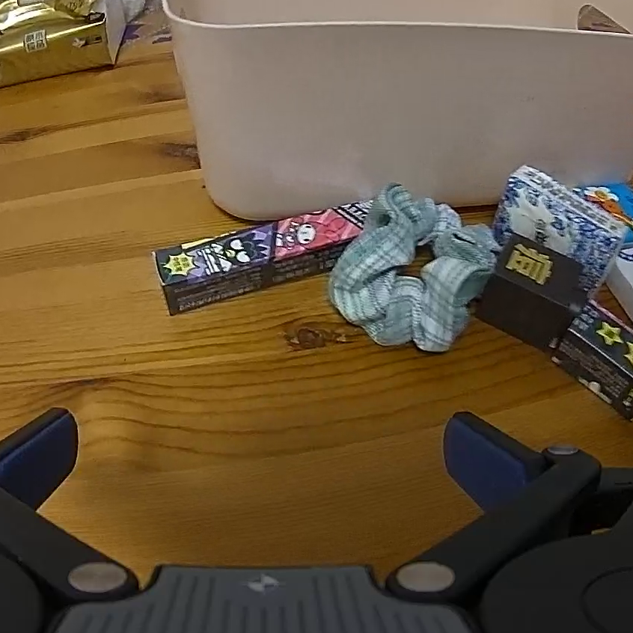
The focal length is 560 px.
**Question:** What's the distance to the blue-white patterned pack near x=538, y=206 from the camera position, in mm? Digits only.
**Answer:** 245

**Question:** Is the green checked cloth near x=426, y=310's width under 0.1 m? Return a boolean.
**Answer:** True

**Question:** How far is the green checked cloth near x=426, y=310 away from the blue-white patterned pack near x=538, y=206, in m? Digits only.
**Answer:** 0.082

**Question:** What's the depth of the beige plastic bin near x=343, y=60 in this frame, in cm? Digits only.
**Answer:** 21.9

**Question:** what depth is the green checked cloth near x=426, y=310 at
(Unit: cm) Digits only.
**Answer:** 22.8

